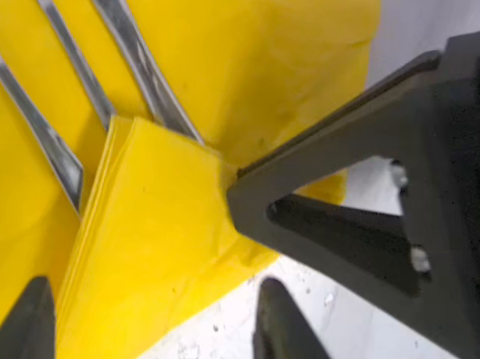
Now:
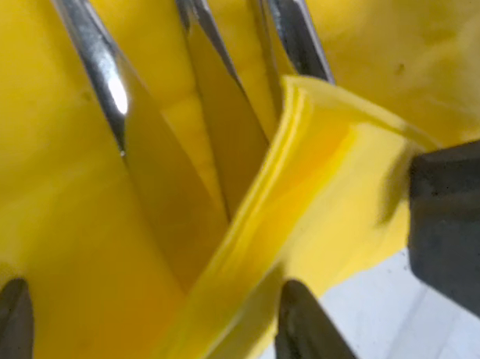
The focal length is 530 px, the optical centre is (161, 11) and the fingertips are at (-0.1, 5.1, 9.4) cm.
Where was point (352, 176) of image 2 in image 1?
[177, 174]
